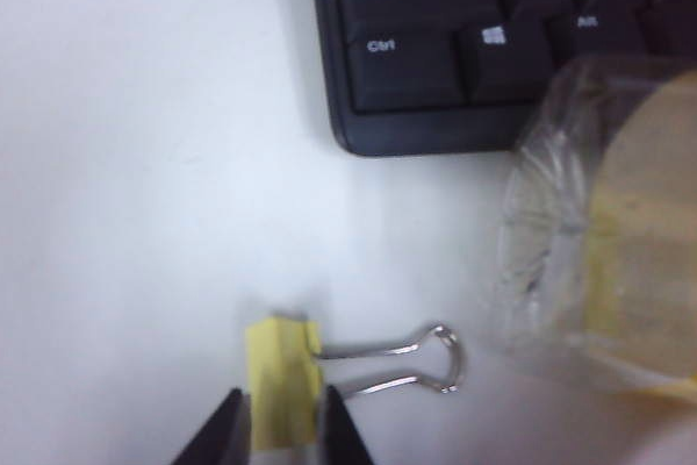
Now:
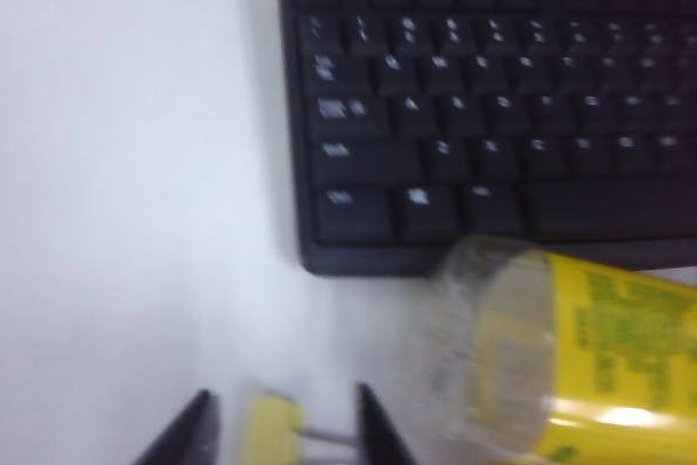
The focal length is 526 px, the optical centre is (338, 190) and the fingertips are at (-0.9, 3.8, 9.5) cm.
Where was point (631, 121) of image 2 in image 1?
out of view
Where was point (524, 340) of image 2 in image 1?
[679, 207]
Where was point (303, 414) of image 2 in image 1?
[324, 330]
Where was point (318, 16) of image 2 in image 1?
out of view
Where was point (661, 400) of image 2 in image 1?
out of view
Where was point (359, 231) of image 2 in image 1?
[412, 90]
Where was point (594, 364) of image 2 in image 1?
out of view
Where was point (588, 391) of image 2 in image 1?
out of view
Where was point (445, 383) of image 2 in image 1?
[543, 279]
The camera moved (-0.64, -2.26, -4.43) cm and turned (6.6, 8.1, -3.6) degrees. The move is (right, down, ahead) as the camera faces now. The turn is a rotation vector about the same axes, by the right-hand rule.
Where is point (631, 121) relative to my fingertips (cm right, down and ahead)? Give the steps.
Match in image 1: out of view, so can't triangulate
Estimated depth ≈ 21.0 cm
Right of the camera = (x − centre x) × depth ÷ focal length = (631 − 338) × 21.0 ÷ 526 = 11.7 cm
Down from the camera = (y − centre y) × depth ÷ focal length = (121 − 190) × 21.0 ÷ 526 = -2.8 cm
From the fingertips = (right, down, depth) − fingertips = (11.7, -2.8, 21.0) − (-0.9, 3.8, 9.5) = (12.6, -6.6, 11.5) cm
Between the fingers? no
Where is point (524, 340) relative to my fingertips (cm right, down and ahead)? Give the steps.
Match in image 1: (679, 207)
Lens distortion: small
With the camera's turn undone = (679, 207) rotated by (-6.6, -8.1, 3.6) degrees = (582, 282)
Parallax in x = 582 − 524 = 58 px
Pixels from centre = 582 − 338 = 244 px
Depth = (focal length × move right − pixels from centre × move ahead) ÷ parallax = (526 × (-0.64) − 244 × (-4.43)) ÷ 58 = (-336.64 − (-1080.92)) ÷ 58 = 744.28 ÷ 58 = 12.8 cm
Right of the camera = (x − centre x) × depth ÷ focal length = (524 − 338) × 12.8 ÷ 526 = 4.5 cm
Down from the camera = (y − centre y) × depth ÷ focal length = (340 − 190) × 12.8 ÷ 526 = 3.7 cm
From the fingertips = (right, down, depth) − fingertips = (4.5, 3.7, 12.8) − (-0.9, 3.8, 9.5) = (5.4, -0.1, 3.3) cm
Between the fingers? no
